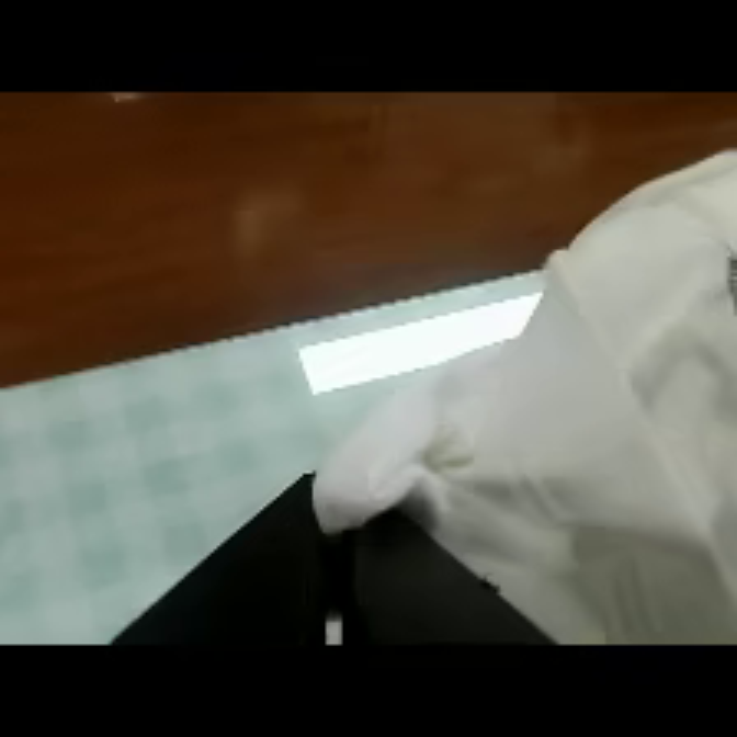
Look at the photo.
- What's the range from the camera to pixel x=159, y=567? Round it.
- Around 28 inches.
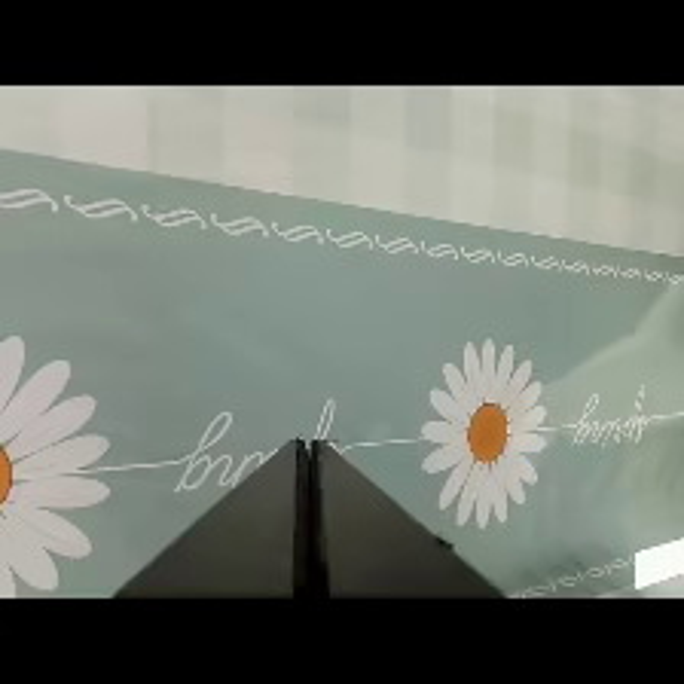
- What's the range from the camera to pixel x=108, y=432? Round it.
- Around 13 inches.
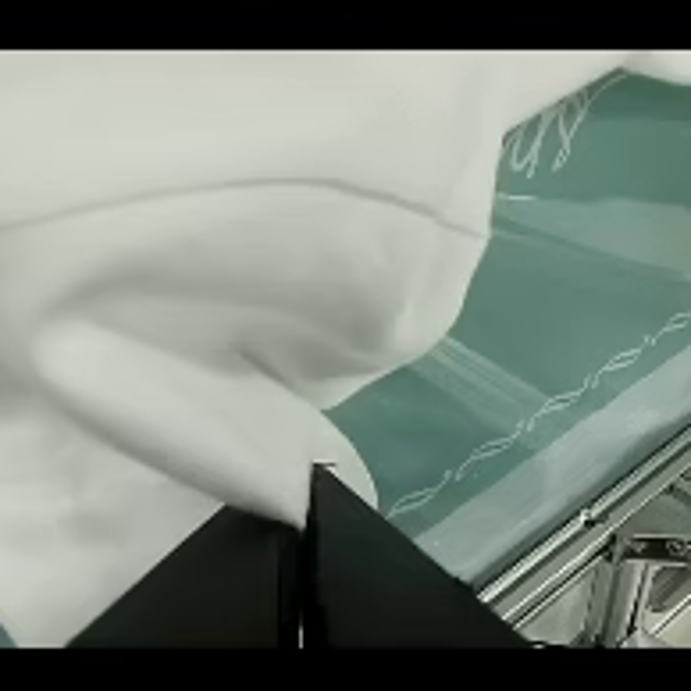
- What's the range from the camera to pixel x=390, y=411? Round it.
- Around 10 inches.
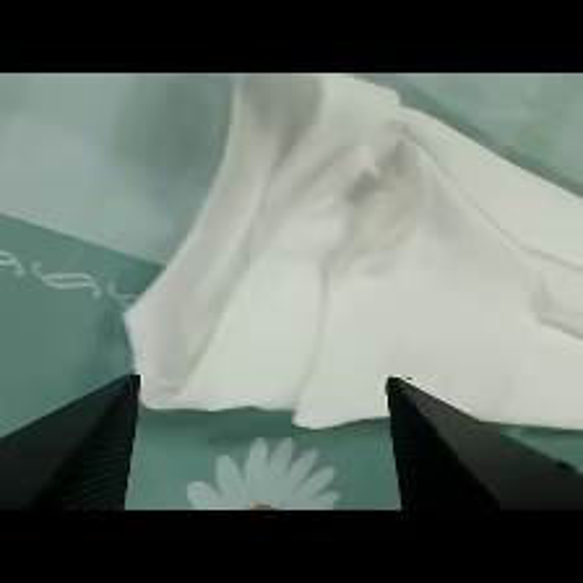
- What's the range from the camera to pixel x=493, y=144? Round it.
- Around 16 inches.
